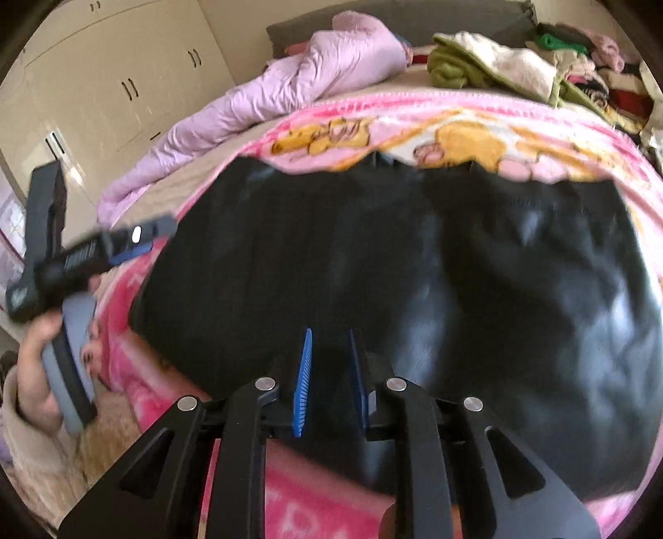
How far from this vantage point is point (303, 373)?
0.087 meters

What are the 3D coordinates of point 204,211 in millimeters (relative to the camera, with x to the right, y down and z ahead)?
(-133, -63, 241)

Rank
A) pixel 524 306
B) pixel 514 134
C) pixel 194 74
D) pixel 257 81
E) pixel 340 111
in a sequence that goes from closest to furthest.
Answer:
pixel 524 306, pixel 514 134, pixel 340 111, pixel 257 81, pixel 194 74

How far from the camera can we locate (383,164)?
24.7cm

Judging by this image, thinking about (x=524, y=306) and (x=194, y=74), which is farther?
(x=194, y=74)

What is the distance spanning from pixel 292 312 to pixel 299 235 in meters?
0.063

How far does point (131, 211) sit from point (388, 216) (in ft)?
2.810

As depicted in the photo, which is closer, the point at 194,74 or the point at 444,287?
the point at 444,287

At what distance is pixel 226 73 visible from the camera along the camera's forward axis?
195.6 centimetres

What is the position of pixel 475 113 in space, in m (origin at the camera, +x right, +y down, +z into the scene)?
(0.287, -0.312, 0.368)

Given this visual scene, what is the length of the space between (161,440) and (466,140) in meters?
0.443

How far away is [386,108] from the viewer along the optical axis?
467 mm

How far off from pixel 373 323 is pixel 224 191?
0.215 meters

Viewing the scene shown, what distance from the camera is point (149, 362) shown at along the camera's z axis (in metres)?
0.204

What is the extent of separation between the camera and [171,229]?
166 mm

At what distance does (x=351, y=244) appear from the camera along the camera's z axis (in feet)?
0.563

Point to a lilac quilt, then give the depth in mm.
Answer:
[290, 91], 685 mm

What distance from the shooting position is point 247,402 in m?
0.066
